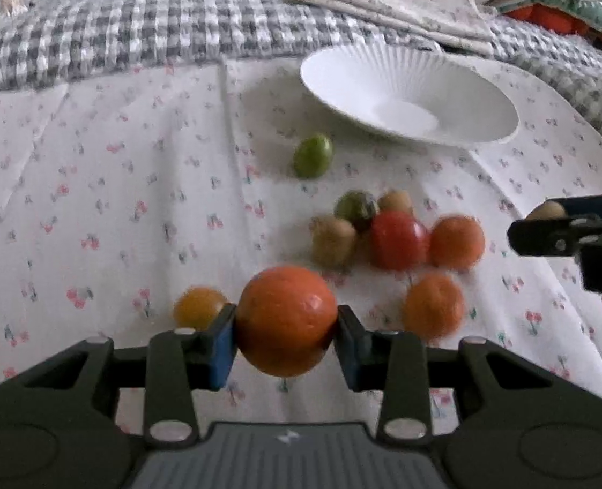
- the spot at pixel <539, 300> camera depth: 9.0 in
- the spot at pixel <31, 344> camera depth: 7.2 in
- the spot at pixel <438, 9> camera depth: 21.3 in
